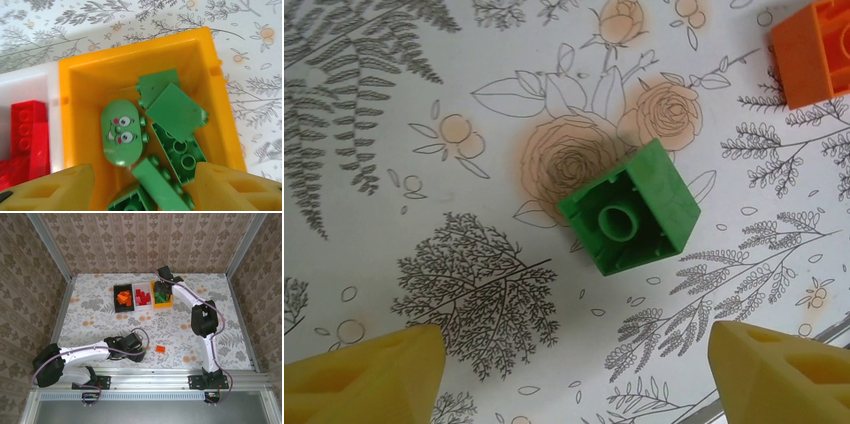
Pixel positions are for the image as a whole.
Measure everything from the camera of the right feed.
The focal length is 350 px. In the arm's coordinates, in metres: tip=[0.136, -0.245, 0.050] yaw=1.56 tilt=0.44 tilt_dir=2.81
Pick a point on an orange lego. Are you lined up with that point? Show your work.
Orange lego: at (815, 48)
Spot straight below the gripper: (561, 300)
Error right in the image: about 0.084 m
Error up in the image: about 0.087 m
Image right, in the arm's axes = (cos(yaw), sin(yaw)) = (cos(1.56), sin(1.56)) = (0.011, 1.000)
Image up, in the arm's axes = (-sin(yaw), cos(yaw)) = (-1.000, 0.011)
Move = error right * image right + error up * image up = 0.084 * (0.011, 1.000) + 0.087 * (-1.000, 0.011) = (-0.086, 0.085) m
New position = tip + move = (0.136, -0.245) + (-0.086, 0.085) = (0.050, -0.160) m
Length of the move = sqrt((-0.086)^2 + 0.085^2) = 0.121 m
Lined up (within 0.02 m)? 0.121 >= 0.02, so no
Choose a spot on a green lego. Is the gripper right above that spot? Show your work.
Green lego: at (629, 207)
Spot straight below the gripper: (561, 300)
Error right in the image: about 0.020 m
Error up in the image: about 0.035 m
Image right, in the arm's axes = (cos(yaw), sin(yaw)) = (cos(1.56), sin(1.56)) = (0.011, 1.000)
Image up, in the arm's axes = (-sin(yaw), cos(yaw)) = (-1.000, 0.011)
Move = error right * image right + error up * image up = 0.020 * (0.011, 1.000) + 0.035 * (-1.000, 0.011) = (-0.035, 0.020) m
New position = tip + move = (0.136, -0.245) + (-0.035, 0.020) = (0.101, -0.225) m
Length of the move = sqrt((-0.035)^2 + 0.020^2) = 0.040 m
Lined up (within 0.02 m)? 0.040 >= 0.02, so no
